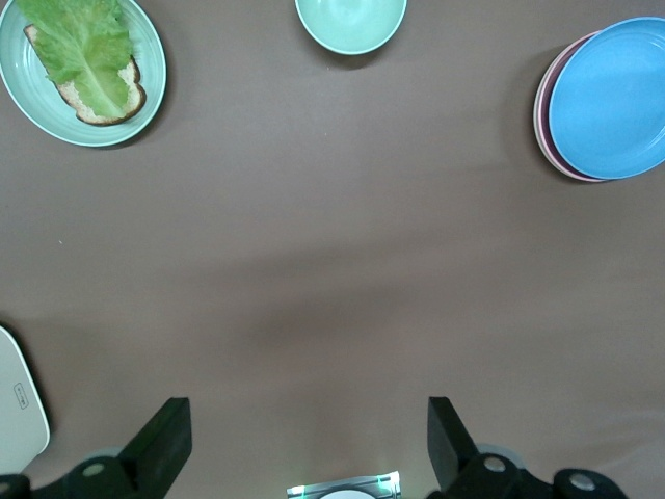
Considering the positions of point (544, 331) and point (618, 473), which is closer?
point (544, 331)

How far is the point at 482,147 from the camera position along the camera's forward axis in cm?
57.5

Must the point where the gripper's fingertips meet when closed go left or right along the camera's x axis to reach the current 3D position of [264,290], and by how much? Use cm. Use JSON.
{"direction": "left", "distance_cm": 9.6}

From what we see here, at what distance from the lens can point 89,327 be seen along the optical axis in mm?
597

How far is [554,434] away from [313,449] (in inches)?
16.42

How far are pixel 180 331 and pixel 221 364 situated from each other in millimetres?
82

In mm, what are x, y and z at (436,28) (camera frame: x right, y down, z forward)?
(135, -302, 535)

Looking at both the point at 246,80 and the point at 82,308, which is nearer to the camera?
the point at 246,80

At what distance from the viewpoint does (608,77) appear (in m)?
0.554

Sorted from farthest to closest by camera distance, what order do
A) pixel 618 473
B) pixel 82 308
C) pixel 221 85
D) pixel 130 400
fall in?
1. pixel 618 473
2. pixel 130 400
3. pixel 82 308
4. pixel 221 85

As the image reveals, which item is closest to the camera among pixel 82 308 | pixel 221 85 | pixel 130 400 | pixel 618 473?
pixel 221 85

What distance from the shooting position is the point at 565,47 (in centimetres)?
55.1

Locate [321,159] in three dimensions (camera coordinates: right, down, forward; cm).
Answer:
(-2.0, -13.2, 56.4)

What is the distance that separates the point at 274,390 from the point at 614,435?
59.7 cm

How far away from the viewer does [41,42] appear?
487mm

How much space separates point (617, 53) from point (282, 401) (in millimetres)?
701

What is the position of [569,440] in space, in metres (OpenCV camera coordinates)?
(0.409, 0.325, 0.696)

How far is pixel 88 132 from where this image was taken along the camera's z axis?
52.7 centimetres

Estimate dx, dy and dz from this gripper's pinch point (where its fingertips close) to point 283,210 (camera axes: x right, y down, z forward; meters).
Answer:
(-0.065, -0.124, 0.412)

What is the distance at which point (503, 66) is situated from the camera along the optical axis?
21.72 inches

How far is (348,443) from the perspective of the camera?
0.669 m

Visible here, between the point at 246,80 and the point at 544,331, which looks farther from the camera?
the point at 544,331

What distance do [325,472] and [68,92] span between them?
0.682m

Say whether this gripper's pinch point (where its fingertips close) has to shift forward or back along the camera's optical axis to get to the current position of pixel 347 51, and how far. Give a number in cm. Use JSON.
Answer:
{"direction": "forward", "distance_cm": 33.3}

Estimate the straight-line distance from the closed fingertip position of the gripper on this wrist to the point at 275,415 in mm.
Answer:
531

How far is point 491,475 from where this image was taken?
0.099m

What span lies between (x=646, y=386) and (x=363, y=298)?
51.8 centimetres
